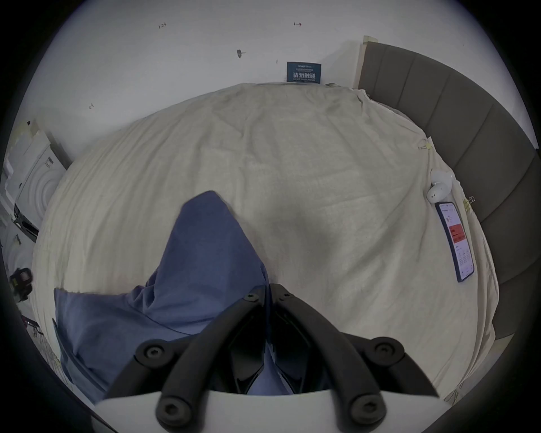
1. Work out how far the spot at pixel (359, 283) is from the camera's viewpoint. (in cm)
16.0 cm
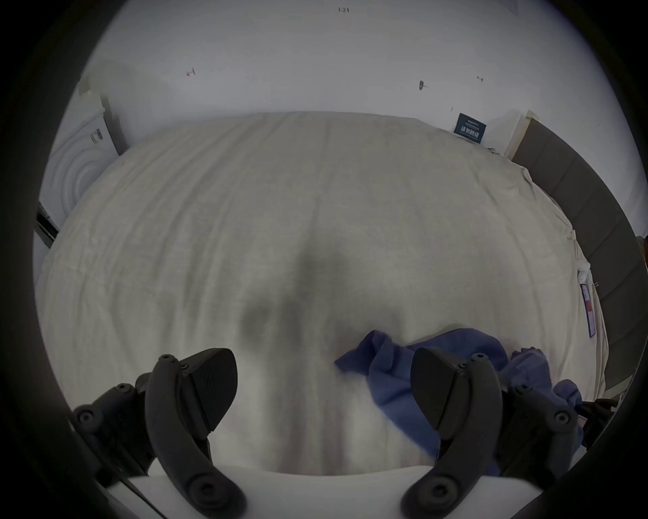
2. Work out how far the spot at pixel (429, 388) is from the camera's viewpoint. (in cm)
6.9 cm
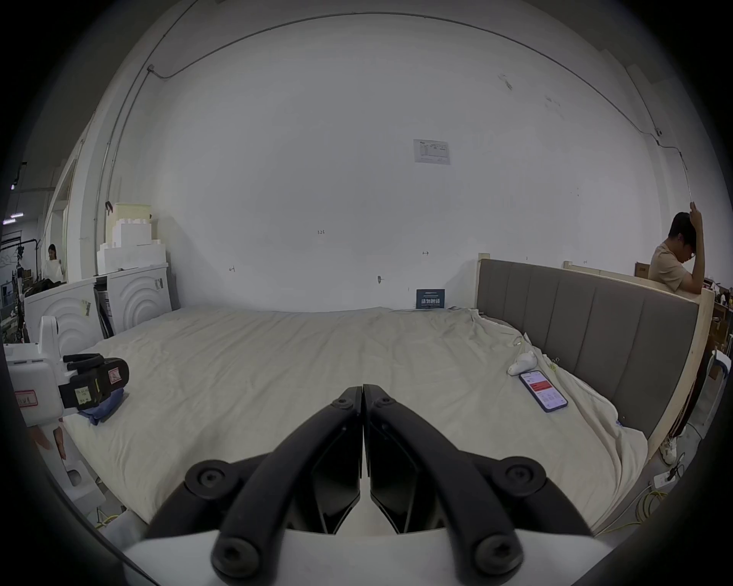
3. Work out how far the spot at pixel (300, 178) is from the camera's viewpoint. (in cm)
115.3 cm
